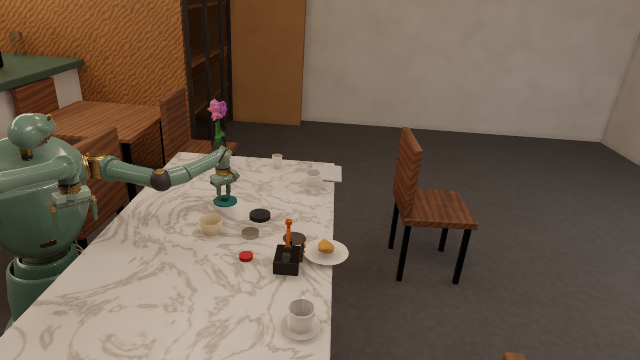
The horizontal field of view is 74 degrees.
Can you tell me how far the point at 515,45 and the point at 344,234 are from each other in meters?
3.82

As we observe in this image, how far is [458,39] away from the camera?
5.42 meters

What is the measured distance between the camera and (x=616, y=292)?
9.356ft

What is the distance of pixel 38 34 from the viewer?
12.340 feet

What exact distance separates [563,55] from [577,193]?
216.9 cm

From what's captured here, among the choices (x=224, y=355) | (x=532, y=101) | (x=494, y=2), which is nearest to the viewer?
(x=224, y=355)

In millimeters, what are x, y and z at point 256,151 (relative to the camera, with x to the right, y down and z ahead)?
(-718, -322, 4774)

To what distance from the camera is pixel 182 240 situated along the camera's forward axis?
5.874ft

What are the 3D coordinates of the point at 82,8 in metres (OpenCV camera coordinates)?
(-2.056, -1.485, 3.654)

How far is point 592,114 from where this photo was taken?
575.8 centimetres

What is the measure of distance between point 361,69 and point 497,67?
5.847ft

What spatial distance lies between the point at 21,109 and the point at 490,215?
384.7cm

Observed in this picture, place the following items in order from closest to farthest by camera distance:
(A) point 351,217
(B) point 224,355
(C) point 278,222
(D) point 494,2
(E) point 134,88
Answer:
(B) point 224,355 < (C) point 278,222 < (A) point 351,217 < (E) point 134,88 < (D) point 494,2

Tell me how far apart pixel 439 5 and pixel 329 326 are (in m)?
4.92

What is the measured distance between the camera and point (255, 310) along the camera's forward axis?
1.44 meters

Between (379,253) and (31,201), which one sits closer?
(31,201)

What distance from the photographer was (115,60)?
3.83 metres

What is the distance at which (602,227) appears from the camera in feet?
12.03

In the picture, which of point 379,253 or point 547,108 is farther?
point 547,108

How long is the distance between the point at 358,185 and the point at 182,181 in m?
2.57

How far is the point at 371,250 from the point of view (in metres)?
3.12

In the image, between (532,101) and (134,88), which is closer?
(134,88)

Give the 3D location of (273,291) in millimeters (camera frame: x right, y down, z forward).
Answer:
(-169, 405, 1533)
